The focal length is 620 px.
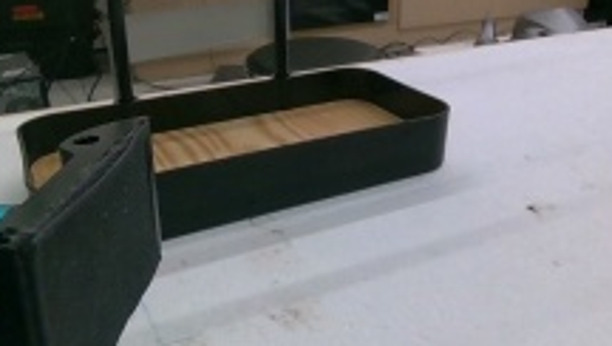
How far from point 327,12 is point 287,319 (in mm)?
2777

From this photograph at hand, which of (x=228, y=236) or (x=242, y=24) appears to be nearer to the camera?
(x=228, y=236)

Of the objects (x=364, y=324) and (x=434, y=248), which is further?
(x=434, y=248)

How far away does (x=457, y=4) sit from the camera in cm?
308.7

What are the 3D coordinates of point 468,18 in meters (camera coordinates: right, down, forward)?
(0.857, -0.811, 3.144)

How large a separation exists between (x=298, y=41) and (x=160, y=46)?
610mm

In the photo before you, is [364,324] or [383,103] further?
[383,103]

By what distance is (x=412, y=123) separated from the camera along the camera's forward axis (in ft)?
0.956

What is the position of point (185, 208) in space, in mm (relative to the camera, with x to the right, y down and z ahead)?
(-49, 14, 256)

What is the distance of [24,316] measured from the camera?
65 millimetres

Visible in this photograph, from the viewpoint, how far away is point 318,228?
0.264m

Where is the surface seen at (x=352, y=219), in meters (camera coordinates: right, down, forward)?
(0.021, 0.020, 0.269)

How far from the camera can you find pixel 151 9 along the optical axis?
1.849 meters

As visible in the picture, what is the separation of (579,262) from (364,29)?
9.285ft

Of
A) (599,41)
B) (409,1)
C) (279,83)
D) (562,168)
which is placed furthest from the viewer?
(409,1)

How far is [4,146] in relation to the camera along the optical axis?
35.5 cm

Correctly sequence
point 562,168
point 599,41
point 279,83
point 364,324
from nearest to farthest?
1. point 364,324
2. point 562,168
3. point 279,83
4. point 599,41

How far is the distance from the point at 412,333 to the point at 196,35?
1.872 m

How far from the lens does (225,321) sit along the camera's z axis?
21.2 centimetres

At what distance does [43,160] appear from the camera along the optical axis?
0.309m

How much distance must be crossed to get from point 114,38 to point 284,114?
4.08 inches

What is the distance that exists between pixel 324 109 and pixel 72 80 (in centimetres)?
254.6

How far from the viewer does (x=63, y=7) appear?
100.39 inches
